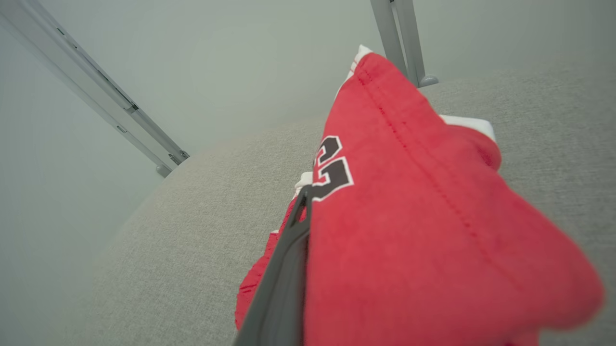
| range to the surface at column 219, row 160 | 44.2 cm |
| the surface at column 536, row 185 camera depth | 14.9 cm |
| sensor-to-surface at column 77, row 140 distance | 82.1 cm |
| extra depth of the surface at column 254, row 122 over the surface at column 311, row 53 | 24.7 cm |
| direct distance the surface at column 219, row 160–the surface at column 334, row 67 | 39.8 cm |
| est. distance the surface at column 549, row 168 to the surface at column 536, row 185 | 1.8 cm |
| the surface at column 549, row 168 camera depth | 15.3 cm |
| the surface at column 334, row 67 range from camera | 63.2 cm |
